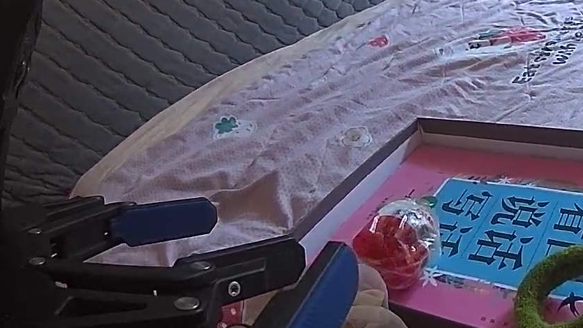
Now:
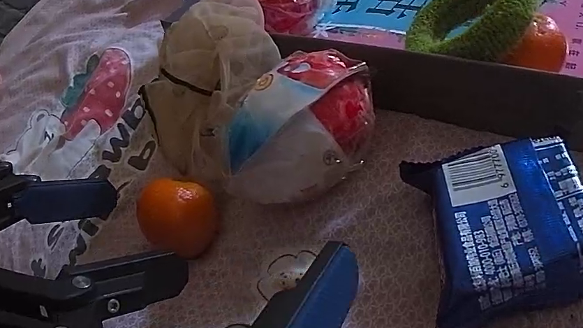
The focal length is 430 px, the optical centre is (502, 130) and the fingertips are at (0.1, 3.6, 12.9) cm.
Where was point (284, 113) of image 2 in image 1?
out of view
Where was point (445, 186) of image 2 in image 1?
out of view
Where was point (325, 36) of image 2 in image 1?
[439, 294]
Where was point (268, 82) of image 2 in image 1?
out of view
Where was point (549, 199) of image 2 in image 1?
out of view
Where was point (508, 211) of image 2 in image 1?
out of view
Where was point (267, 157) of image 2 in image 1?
out of view
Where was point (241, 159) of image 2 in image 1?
out of view
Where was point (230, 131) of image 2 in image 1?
out of view
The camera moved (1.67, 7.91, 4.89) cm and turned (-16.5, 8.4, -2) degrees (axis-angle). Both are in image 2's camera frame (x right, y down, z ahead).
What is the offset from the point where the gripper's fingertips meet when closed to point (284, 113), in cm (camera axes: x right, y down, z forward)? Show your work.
Match in image 1: out of view, so can't triangulate
Depth by eye ≈ 13.2 cm
Right of the camera ≈ -7.4 cm
Down from the camera ≈ -0.6 cm
From the fingertips = (right, down, depth) - fingertips = (-7.4, -0.6, 13.2) - (0.1, 3.6, 12.9) = (-7.5, -4.2, 0.3) cm
Is that point where the fingertips would close? no
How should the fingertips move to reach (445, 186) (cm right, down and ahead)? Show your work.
Match in image 1: out of view, so can't triangulate
Depth by eye ≈ 14.2 cm
Right of the camera = (x - centre x) · depth / focal length = (445 - 502) · 14.2 / 430 = -1.9 cm
Down from the camera = (y - centre y) · depth / focal length = (186 - 130) · 14.2 / 430 = 1.8 cm
From the fingertips = (right, down, depth) - fingertips = (-1.9, 1.8, 14.2) - (0.1, 3.6, 12.9) = (-2.0, -1.8, 1.3) cm
Is that point where the fingertips would close? no
